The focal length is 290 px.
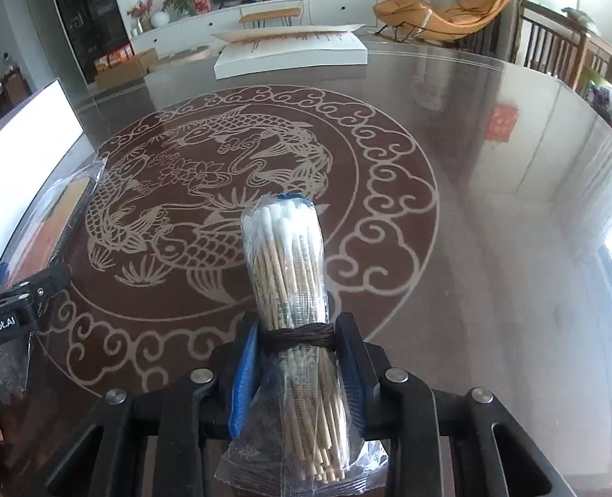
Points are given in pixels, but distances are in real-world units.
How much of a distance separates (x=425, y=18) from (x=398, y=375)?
1.93m

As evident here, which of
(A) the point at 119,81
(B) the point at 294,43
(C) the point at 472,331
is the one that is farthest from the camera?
(A) the point at 119,81

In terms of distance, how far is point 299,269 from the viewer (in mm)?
121

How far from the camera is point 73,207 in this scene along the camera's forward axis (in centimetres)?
20.2

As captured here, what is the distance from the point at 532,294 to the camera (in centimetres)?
12.6

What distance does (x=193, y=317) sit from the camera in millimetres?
137

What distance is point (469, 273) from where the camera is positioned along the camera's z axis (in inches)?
5.47

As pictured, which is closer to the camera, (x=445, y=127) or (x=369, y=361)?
(x=369, y=361)

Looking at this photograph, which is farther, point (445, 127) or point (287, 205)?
point (445, 127)

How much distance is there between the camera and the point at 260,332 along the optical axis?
11.0 cm

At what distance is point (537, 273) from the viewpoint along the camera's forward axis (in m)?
0.13

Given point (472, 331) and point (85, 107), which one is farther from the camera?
point (85, 107)

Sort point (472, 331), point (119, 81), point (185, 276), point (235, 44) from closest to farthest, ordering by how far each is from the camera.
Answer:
1. point (472, 331)
2. point (185, 276)
3. point (235, 44)
4. point (119, 81)

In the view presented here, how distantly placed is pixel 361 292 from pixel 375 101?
0.20 meters

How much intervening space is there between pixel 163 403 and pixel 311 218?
10.0 cm

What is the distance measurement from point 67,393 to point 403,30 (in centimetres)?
218.2

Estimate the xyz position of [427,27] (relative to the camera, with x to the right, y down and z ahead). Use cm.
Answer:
(77.8, -137.3, 129.8)

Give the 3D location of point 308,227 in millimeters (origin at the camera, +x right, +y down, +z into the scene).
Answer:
(1, -9, 132)

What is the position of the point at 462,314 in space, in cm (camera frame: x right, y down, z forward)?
(7.8, 3.3, 12.7)

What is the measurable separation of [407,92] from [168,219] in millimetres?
263

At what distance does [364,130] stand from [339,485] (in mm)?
234

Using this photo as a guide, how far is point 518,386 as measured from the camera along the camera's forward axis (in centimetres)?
10.0

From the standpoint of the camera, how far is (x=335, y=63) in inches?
12.64
